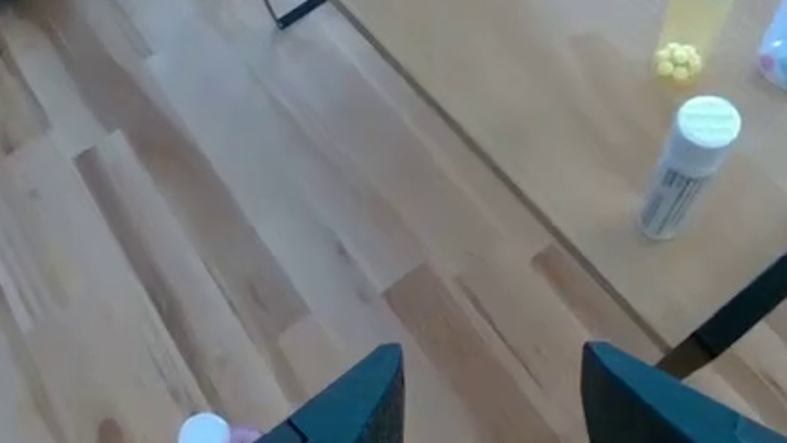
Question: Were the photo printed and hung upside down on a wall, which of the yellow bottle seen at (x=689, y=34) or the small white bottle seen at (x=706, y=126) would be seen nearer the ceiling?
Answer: The small white bottle.

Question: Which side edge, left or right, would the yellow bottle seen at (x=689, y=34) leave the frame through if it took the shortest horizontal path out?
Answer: Right.

